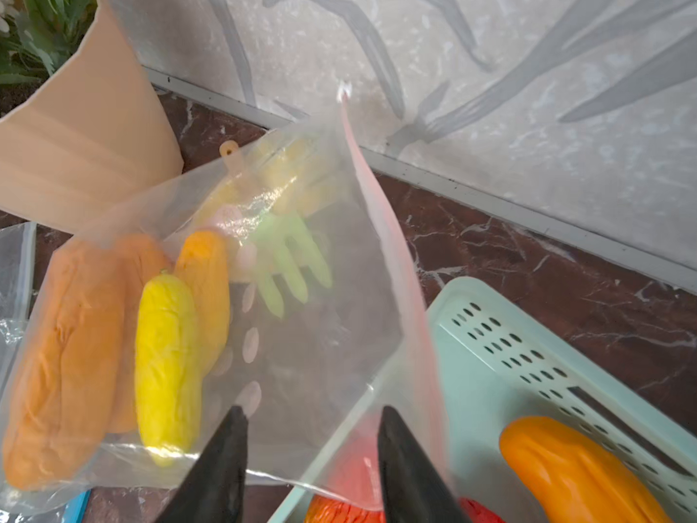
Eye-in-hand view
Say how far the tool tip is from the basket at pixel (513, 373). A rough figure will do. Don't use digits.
Nine inches
